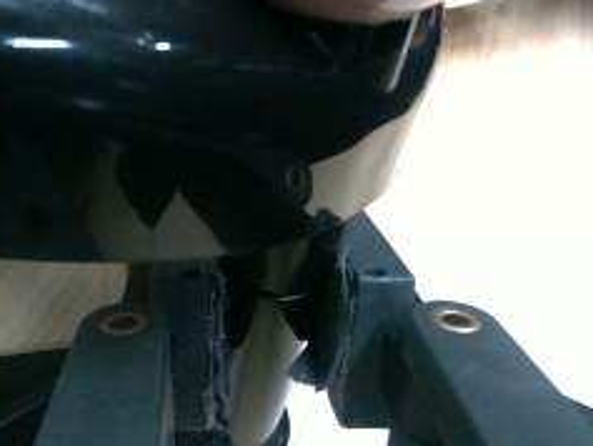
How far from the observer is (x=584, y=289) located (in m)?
0.198

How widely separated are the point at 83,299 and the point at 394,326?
10.7cm

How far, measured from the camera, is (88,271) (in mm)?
164

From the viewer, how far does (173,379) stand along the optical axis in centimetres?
8.3

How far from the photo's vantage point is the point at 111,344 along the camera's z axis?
0.069m

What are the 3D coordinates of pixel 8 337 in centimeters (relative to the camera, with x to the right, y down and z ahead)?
(-8.3, 3.3, 14.5)

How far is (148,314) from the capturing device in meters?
0.075

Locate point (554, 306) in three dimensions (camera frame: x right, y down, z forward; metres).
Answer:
(0.084, 0.028, 0.190)

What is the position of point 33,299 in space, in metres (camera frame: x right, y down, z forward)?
(-0.079, 0.023, 0.154)

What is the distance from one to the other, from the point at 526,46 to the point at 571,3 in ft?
0.216

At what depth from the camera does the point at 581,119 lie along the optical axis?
0.870 ft

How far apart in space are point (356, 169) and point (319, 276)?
28mm

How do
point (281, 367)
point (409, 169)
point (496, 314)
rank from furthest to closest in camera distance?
point (409, 169)
point (496, 314)
point (281, 367)

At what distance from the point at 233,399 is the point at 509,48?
26.2cm

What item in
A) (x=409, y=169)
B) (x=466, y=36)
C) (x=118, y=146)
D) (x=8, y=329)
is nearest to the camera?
(x=118, y=146)

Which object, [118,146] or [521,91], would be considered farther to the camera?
[521,91]

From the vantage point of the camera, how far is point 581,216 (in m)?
0.222

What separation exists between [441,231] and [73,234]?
0.169m

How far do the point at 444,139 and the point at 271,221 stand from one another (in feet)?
0.636

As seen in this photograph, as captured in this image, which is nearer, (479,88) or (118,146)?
(118,146)

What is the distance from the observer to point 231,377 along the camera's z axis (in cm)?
9.4

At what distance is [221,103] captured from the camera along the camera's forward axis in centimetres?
5.1
